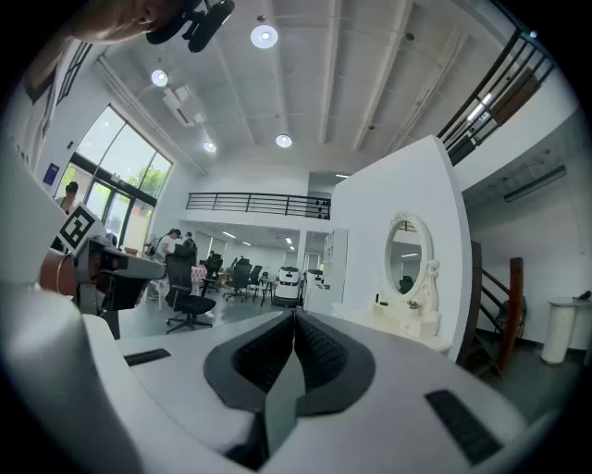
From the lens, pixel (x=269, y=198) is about 5.1 m away.
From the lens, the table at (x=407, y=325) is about 0.6 m away.
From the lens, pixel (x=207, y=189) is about 5.3 m away.
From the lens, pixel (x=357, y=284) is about 1.7 m away.
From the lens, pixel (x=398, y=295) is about 0.9 m away.
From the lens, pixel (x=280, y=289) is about 3.6 m away.
